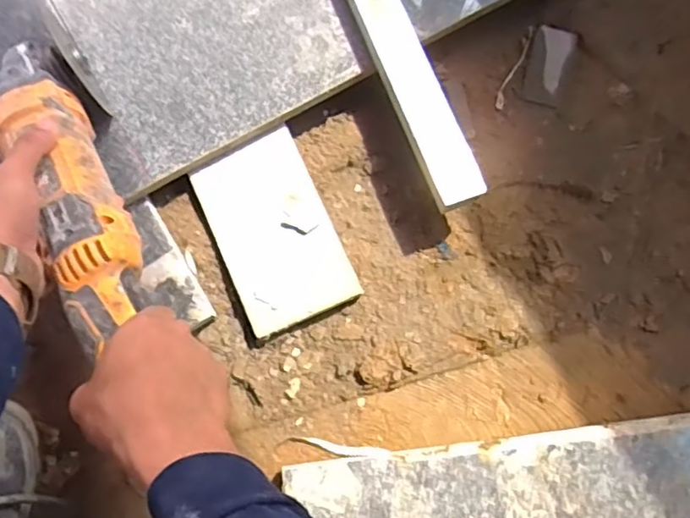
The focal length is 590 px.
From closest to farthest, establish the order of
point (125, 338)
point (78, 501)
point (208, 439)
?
point (208, 439) < point (125, 338) < point (78, 501)

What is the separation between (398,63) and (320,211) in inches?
5.92

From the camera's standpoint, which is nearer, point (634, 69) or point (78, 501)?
point (78, 501)

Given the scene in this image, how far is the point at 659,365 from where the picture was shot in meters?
0.540

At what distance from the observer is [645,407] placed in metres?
0.532

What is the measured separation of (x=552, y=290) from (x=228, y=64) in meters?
0.367

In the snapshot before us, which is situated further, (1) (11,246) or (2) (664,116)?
(2) (664,116)

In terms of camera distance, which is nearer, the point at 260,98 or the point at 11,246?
the point at 11,246

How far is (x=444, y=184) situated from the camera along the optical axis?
50.9cm

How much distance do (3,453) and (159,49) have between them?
1.222 feet

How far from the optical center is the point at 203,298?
0.533 m

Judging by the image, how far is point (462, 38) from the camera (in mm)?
605

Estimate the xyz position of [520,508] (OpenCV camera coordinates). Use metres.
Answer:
(0.147, 0.209, 0.500)

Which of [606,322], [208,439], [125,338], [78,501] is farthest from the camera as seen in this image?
[606,322]

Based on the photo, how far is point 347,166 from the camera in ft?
1.872

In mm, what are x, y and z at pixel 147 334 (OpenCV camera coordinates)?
(-123, 47, 371)

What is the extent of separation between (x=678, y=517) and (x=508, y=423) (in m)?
0.154

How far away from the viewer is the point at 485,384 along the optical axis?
540mm

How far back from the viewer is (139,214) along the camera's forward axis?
542 mm

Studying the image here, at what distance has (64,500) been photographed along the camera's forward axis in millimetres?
498

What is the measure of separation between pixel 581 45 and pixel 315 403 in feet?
1.429

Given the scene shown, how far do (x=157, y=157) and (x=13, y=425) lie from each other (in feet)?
0.839

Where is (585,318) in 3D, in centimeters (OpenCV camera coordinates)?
(22.0, 5.5, 54.5)
